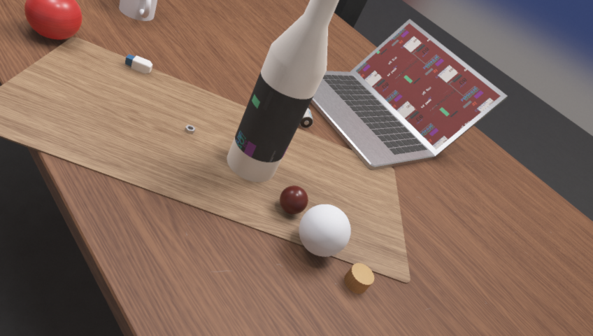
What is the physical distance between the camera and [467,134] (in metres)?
1.065

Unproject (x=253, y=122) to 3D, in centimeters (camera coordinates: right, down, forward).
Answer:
(-5.7, -6.0, 55.5)

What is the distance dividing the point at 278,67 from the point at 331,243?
0.726 ft

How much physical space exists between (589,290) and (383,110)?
515 millimetres

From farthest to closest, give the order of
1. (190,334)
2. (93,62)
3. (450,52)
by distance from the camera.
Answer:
(450,52) → (93,62) → (190,334)

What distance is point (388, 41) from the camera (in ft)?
3.303

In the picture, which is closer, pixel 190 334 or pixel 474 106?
pixel 190 334

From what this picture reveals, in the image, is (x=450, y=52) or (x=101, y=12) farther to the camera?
(x=450, y=52)

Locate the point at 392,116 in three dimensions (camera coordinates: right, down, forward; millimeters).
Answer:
(212, -114, 930)

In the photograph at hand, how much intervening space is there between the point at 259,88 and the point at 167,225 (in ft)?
0.663

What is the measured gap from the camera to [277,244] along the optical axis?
54.3 cm

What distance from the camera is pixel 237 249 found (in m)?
0.511

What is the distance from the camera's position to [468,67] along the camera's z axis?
905mm

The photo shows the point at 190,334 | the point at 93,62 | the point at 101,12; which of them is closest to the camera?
the point at 190,334

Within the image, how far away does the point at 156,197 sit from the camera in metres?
0.521

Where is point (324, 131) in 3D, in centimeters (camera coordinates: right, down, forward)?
(5.4, -7.0, 79.9)

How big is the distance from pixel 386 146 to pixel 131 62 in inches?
18.98

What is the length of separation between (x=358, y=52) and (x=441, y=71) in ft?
1.048

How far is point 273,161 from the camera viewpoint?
0.593 metres

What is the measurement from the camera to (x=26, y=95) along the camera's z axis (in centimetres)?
55.7

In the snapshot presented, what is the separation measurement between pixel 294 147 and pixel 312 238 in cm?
23.4

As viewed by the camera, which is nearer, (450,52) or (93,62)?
(93,62)

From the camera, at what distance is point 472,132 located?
1089 millimetres
